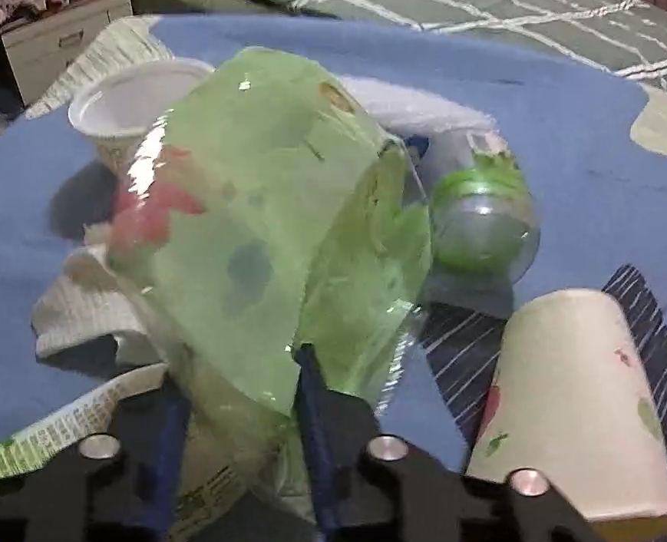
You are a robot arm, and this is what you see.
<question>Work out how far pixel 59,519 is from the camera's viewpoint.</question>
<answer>About 54 millimetres.</answer>
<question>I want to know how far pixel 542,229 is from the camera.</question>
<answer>About 254 millimetres.</answer>
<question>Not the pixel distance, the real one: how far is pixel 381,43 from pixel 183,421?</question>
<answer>About 381 millimetres.</answer>
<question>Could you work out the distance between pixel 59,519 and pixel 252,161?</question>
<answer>About 86 millimetres.</answer>
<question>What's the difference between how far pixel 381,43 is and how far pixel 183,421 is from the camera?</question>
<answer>About 293 millimetres.</answer>
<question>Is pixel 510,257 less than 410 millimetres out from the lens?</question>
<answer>Yes.</answer>
